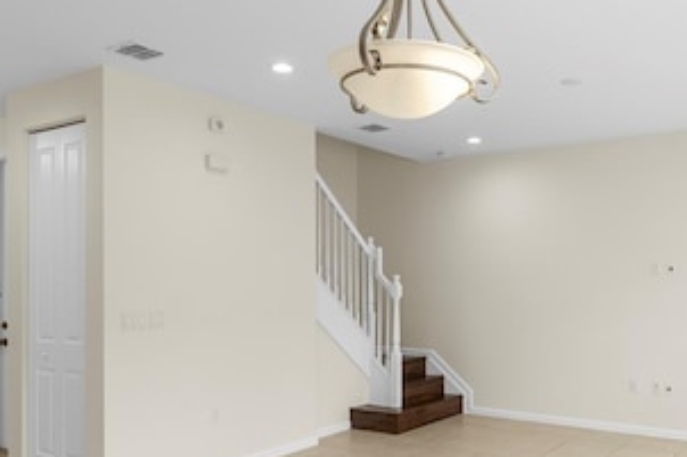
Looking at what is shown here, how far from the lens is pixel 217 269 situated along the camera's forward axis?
512cm

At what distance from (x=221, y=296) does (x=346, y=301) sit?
1.86 metres

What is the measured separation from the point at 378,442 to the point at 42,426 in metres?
2.64

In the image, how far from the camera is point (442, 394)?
7.09 meters

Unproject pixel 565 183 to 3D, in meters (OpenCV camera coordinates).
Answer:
(2.25, -0.45, 6.47)

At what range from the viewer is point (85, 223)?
182 inches

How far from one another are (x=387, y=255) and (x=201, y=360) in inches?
134

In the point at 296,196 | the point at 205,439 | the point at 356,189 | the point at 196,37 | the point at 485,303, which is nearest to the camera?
the point at 196,37

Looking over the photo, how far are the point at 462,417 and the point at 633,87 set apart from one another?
388cm

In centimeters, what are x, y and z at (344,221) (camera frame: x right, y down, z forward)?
(5, -5, 668)

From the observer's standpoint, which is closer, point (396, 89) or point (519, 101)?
point (396, 89)

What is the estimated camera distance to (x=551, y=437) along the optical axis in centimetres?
578

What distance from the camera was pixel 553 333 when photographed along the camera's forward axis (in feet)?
21.1

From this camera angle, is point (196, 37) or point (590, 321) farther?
point (590, 321)

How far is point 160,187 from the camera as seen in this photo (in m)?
4.82

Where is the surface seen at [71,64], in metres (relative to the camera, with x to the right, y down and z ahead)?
(-1.67, -1.01, 4.59)

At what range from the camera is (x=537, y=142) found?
643 cm

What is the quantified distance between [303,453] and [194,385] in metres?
1.21

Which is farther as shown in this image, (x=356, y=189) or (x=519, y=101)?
(x=356, y=189)

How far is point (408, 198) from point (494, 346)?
2.01 metres

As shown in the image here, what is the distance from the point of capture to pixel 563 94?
479cm

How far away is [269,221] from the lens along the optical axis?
5558 mm

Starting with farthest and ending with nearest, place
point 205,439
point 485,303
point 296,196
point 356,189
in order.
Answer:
1. point 356,189
2. point 485,303
3. point 296,196
4. point 205,439
